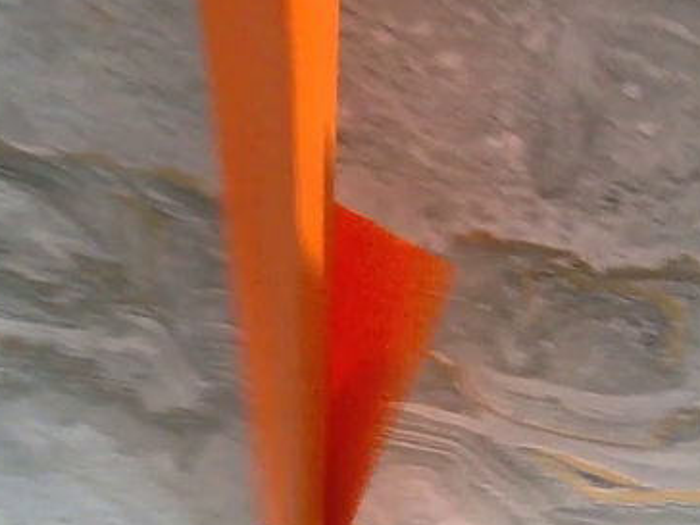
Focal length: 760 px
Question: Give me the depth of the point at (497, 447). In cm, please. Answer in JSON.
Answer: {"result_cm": 14.9}

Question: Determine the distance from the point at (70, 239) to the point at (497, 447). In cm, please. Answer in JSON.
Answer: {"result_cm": 10.3}

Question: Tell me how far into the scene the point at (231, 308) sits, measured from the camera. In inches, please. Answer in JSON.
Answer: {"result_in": 6.3}

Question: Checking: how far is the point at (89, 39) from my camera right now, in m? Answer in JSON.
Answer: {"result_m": 0.158}

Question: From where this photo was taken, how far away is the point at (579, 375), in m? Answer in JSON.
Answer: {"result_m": 0.143}

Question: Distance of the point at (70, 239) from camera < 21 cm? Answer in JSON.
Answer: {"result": true}

